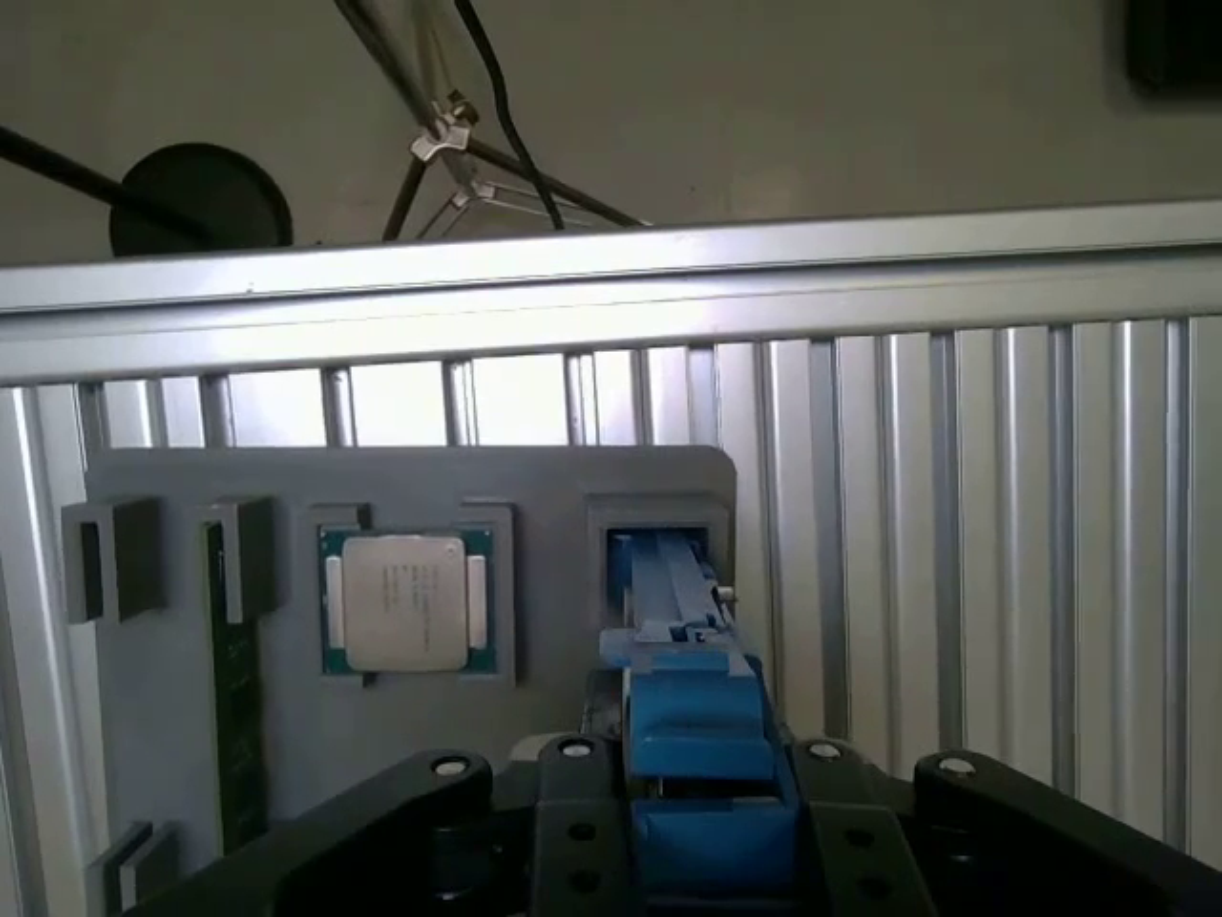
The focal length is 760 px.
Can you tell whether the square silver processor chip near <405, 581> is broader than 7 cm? No.
